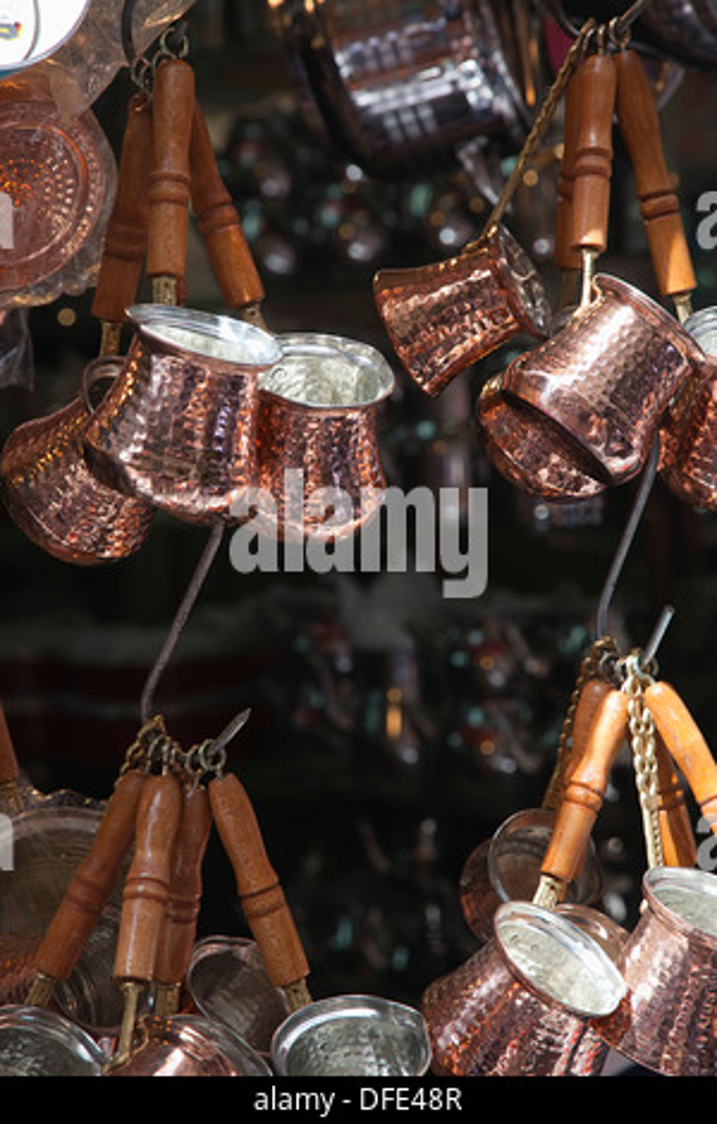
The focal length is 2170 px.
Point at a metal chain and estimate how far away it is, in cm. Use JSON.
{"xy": [644, 754], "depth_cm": 89.5}
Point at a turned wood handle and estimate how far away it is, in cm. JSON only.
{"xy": [653, 178], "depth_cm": 90.0}
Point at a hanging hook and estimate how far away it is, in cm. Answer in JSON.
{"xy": [180, 620], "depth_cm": 90.1}
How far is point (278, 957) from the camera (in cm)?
87.4
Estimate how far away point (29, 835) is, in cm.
97.9
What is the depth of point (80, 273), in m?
0.96
